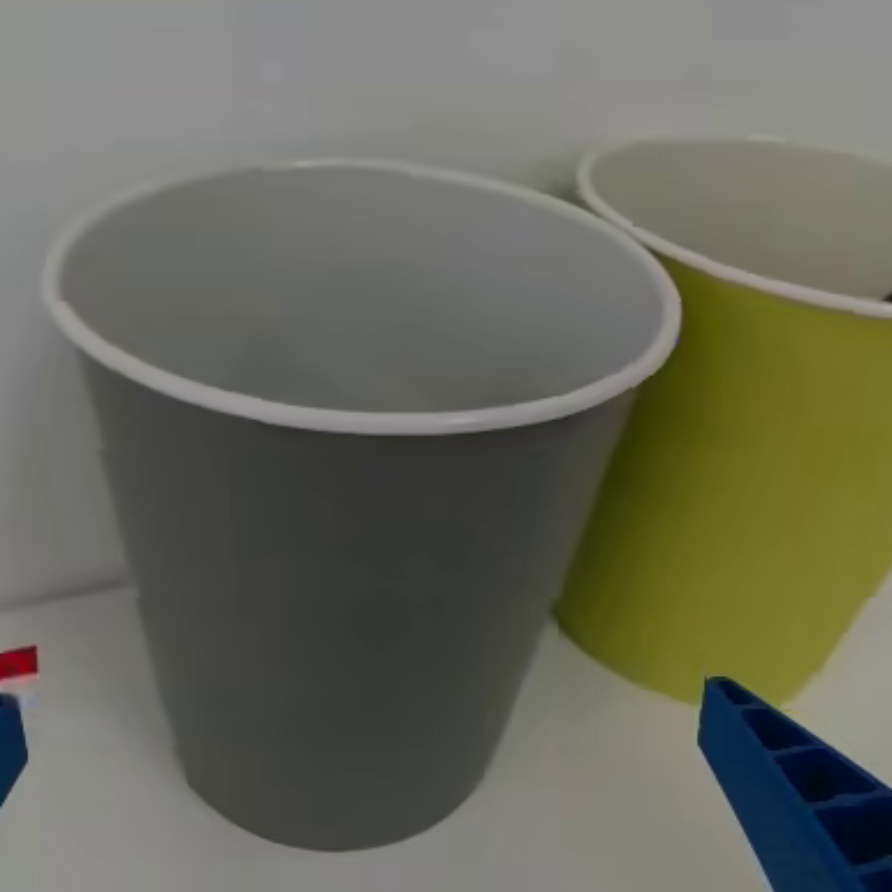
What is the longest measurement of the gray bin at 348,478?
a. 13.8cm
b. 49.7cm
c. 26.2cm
c. 26.2cm

